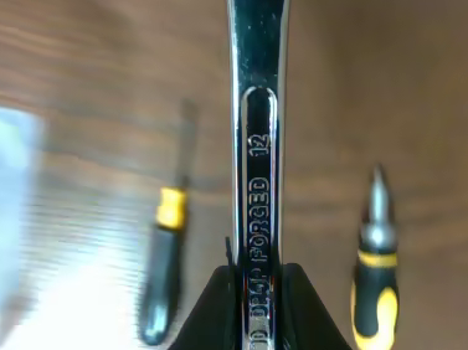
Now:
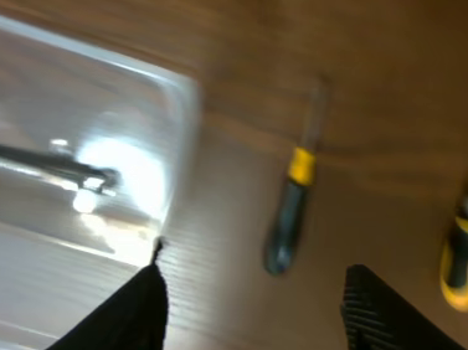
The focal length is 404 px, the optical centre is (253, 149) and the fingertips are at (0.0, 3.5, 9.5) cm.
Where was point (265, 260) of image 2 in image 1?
[140, 325]
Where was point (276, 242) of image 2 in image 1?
[150, 301]
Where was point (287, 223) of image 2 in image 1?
[160, 277]
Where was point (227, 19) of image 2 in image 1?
[71, 46]
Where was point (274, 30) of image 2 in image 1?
[128, 57]
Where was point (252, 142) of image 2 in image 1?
[112, 184]
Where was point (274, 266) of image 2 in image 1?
[152, 331]
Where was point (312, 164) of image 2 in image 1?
[182, 203]
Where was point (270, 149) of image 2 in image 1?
[133, 191]
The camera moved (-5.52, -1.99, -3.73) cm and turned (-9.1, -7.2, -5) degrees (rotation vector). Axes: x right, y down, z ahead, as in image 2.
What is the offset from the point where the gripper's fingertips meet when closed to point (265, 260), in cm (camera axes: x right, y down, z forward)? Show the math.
In image 1: (140, 325)
Lens distortion: small
Without the rotation = (140, 325) rotated by (9.1, 7.2, 5) degrees = (187, 242)
Parallax in x = 187 - 265 = -78 px
Pixels from centre = 187 - 253 = -66 px
Depth = (focal length · move right - pixels from centre · move ahead) / parallax = (404 · (-5.52) - (-66) · (-3.73)) / (-78) = (-2230.08 - 246.18) / (-78) = -2476.26 / (-78) = 31.7 cm
Right of the camera = (x - centre x) · depth / focal length = (265 - 253) · 31.7 / 404 = 0.9 cm
Down from the camera = (y - centre y) · depth / focal length = (260 - 149) · 31.7 / 404 = 8.7 cm
Offset = (right, down, depth) - fingertips = (0.9, 8.7, 31.7) - (0.0, 3.5, 9.5) = (0.9, 5.2, 22.2) cm
Would closing now pinch that exact spot? no
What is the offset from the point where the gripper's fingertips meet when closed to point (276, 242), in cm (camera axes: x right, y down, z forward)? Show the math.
In image 1: (150, 301)
Lens distortion: small
Without the rotation = (150, 301) rotated by (9.1, 7.2, 5) degrees = (197, 222)
Parallax in x = 197 - 276 = -79 px
Pixels from centre = 197 - 253 = -56 px
Depth = (focal length · move right - pixels from centre · move ahead) / parallax = (404 · (-5.52) - (-56) · (-3.73)) / (-79) = (-2230.08 - 208.88) / (-79) = -2438.96 / (-79) = 30.9 cm
Right of the camera = (x - centre x) · depth / focal length = (276 - 253) · 30.9 / 404 = 1.8 cm
Down from the camera = (y - centre y) · depth / focal length = (242 - 149) · 30.9 / 404 = 7.1 cm
Offset = (right, down, depth) - fingertips = (1.8, 7.1, 30.9) - (0.0, 3.5, 9.5) = (1.8, 3.6, 21.4) cm
Would closing now pinch that exact spot? no
